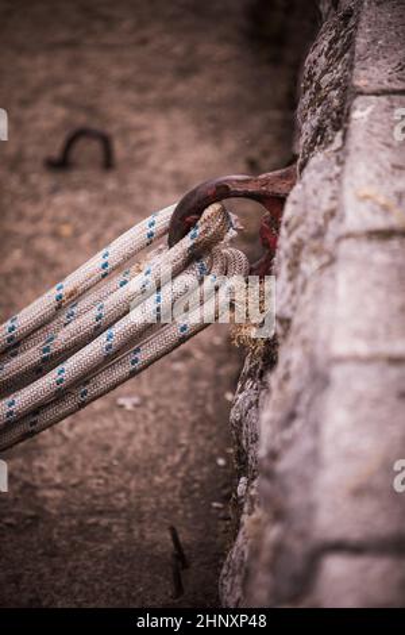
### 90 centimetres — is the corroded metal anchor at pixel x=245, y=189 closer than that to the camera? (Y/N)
N

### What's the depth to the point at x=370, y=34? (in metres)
1.209 metres

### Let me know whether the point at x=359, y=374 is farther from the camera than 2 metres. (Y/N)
N

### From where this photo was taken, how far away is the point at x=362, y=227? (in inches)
40.0 inches

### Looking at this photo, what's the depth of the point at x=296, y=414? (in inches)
38.3 inches

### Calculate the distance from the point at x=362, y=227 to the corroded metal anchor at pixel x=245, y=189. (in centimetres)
21.9 centimetres

